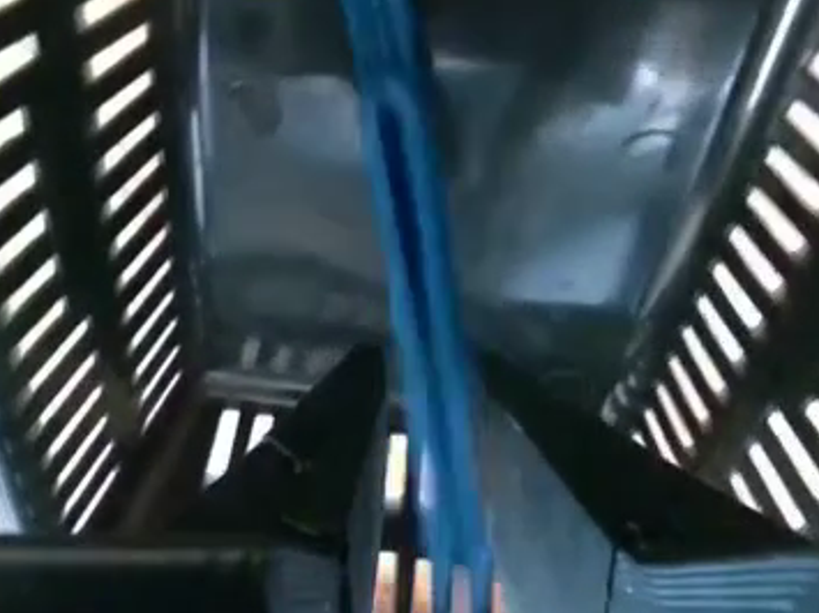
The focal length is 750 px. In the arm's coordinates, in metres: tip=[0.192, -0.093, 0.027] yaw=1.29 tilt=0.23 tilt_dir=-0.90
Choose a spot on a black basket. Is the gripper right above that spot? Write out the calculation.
Black basket: pixel (31, 192)
Going straight down, the gripper lands at: (428, 371)
Error right in the image ≈ -0.048 m
Error up in the image ≈ 0.035 m
Image right, in the arm's axes = (cos(yaw), sin(yaw)) = (cos(1.29), sin(1.29)) = (0.277, 0.961)
Image up, in the arm's axes = (-sin(yaw), cos(yaw)) = (-0.961, 0.277)
Move = error right * image right + error up * image up = -0.048 * (0.277, 0.961) + 0.035 * (-0.961, 0.277) = (-0.047, -0.036) m
Target = tip + move = (0.192, -0.093) + (-0.047, -0.036) = (0.145, -0.129) m
Length of the move = sqrt((-0.047)^2 + (-0.036)^2) = 0.059 m
Lined up (within 0.02 m)? 0.059 >= 0.02, so no
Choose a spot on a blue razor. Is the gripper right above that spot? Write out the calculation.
Blue razor: pixel (388, 192)
Going straight down, the gripper lands at: (428, 371)
Error right in the image ≈ -0.007 m
Error up in the image ≈ 0.027 m
Image right, in the arm's axes = (cos(yaw), sin(yaw)) = (cos(1.29), sin(1.29)) = (0.277, 0.961)
Image up, in the arm's axes = (-sin(yaw), cos(yaw)) = (-0.961, 0.277)
Move = error right * image right + error up * image up = -0.007 * (0.277, 0.961) + 0.027 * (-0.961, 0.277) = (-0.028, 0.001) m
Target = tip + move = (0.192, -0.093) + (-0.028, 0.001) = (0.164, -0.092) m
Length of the move = sqrt((-0.028)^2 + 0.001^2) = 0.028 m
Lined up (within 0.02 m)? 0.028 >= 0.02, so no
